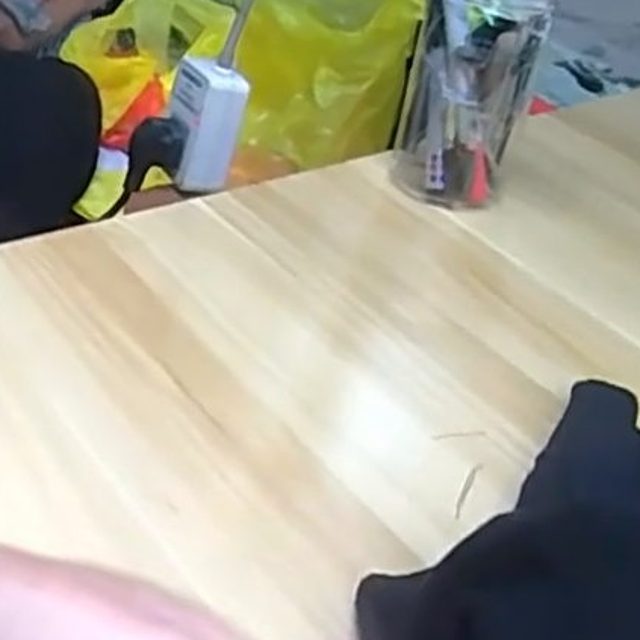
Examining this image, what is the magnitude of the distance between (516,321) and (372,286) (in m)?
0.09

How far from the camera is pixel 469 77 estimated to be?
637 millimetres

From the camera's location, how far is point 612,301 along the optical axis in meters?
0.61

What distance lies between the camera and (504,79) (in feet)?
2.10

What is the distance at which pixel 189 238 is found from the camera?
0.61 meters

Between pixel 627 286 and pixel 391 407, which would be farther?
pixel 627 286

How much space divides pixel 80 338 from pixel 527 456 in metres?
0.23

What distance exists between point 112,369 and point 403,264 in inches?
8.19

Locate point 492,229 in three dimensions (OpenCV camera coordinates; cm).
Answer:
(11.7, -6.2, 66.6)

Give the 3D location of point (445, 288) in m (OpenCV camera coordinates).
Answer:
(0.076, -0.019, 0.596)

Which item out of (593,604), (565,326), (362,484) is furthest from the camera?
(565,326)

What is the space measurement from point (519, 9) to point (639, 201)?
184 millimetres

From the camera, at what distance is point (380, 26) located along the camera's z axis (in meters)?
0.74

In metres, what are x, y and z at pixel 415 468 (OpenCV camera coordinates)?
(0.045, 0.070, 0.465)

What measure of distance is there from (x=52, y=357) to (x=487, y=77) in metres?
0.34

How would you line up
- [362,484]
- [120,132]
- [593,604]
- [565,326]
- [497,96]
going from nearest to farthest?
[593,604], [362,484], [565,326], [497,96], [120,132]

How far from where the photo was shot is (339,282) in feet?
1.93

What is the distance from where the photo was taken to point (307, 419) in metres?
0.48

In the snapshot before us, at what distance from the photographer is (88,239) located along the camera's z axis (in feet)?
1.92

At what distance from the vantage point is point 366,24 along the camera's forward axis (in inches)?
29.02

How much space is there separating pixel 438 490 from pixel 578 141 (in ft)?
1.41

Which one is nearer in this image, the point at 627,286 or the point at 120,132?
the point at 627,286

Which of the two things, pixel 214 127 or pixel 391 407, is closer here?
pixel 391 407
